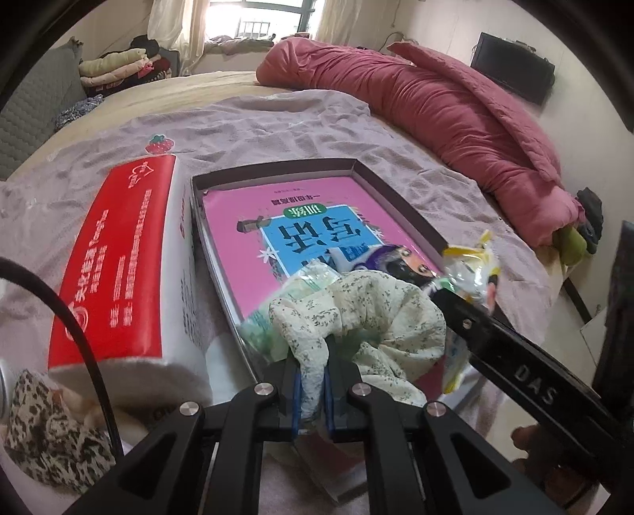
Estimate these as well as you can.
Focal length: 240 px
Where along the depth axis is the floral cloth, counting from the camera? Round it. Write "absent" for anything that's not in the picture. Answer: approx. 0.12 meters
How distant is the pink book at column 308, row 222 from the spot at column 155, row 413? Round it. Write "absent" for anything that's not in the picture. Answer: approx. 0.22 meters
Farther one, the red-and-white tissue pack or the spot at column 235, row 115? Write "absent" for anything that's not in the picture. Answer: the spot at column 235, row 115
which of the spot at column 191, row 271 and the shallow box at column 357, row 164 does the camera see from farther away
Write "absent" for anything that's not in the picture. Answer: the shallow box at column 357, row 164
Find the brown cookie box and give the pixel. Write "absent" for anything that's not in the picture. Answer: absent
